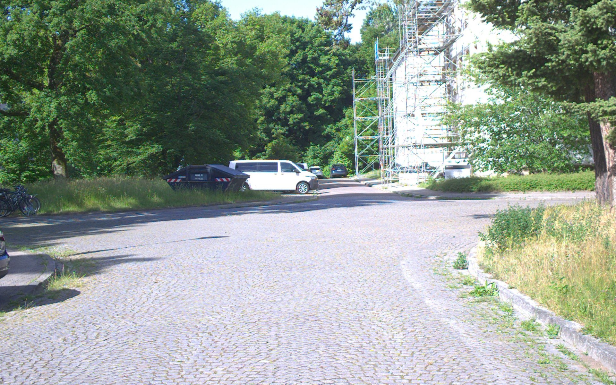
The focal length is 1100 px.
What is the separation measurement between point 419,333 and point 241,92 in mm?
69072

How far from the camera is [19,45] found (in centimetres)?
6041

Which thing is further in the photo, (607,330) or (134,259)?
(134,259)

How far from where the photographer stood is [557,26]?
19.9m

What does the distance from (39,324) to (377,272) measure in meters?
5.62

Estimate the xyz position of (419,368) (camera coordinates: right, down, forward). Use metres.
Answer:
(0.88, 1.39, 8.52)

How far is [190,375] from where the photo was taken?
841 cm

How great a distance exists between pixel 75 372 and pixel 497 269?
7604mm

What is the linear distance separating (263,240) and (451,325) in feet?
40.5

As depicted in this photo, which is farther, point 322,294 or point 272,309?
point 322,294

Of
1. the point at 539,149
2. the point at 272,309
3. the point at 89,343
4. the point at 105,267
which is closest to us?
the point at 89,343

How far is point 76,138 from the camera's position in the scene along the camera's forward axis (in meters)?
62.6

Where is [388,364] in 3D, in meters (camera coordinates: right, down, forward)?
(0.64, 1.36, 8.53)

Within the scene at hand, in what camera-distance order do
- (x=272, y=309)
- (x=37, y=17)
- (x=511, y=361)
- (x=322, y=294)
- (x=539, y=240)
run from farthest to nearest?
(x=37, y=17) → (x=539, y=240) → (x=322, y=294) → (x=272, y=309) → (x=511, y=361)

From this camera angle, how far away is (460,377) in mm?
8134

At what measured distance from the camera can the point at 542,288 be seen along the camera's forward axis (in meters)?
12.2

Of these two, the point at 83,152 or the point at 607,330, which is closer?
the point at 607,330

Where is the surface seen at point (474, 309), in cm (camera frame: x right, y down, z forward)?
(186, 133, 1211)

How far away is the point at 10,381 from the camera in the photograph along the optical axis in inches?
336

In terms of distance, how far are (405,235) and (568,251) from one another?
916 centimetres

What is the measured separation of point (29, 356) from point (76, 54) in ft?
178

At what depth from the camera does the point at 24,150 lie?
71.9m

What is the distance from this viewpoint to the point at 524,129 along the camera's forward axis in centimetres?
4906
